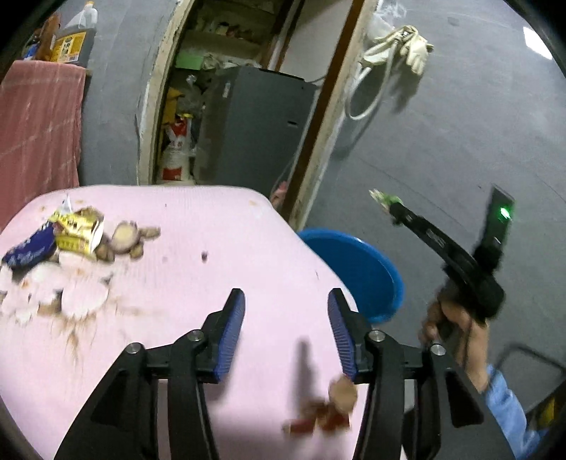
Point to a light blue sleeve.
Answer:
(509, 407)

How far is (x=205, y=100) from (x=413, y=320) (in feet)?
5.691

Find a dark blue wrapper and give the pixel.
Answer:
(28, 249)

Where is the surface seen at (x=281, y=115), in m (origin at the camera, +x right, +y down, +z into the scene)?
(-0.012, -0.688, 1.071)

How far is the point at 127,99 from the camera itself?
16.45 inches

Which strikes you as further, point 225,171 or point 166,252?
point 225,171

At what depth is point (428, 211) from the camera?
63.4cm

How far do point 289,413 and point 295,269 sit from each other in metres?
0.147

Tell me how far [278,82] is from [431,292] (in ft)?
3.932

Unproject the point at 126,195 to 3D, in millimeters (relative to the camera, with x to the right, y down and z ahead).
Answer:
(-238, -66, 260)

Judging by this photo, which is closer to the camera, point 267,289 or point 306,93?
point 267,289

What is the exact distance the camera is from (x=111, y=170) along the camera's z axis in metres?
0.513

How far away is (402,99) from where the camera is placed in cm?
63.9

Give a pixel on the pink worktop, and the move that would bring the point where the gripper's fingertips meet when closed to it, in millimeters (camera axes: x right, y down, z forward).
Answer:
(198, 226), offset (-103, -49, 117)

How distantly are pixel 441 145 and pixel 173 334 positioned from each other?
848mm

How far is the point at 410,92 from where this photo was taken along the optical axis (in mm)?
600

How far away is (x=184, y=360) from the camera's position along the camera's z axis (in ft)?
0.201

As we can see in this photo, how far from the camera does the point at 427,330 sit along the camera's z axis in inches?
7.07

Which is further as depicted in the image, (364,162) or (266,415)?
(364,162)

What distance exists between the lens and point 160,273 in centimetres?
16.9
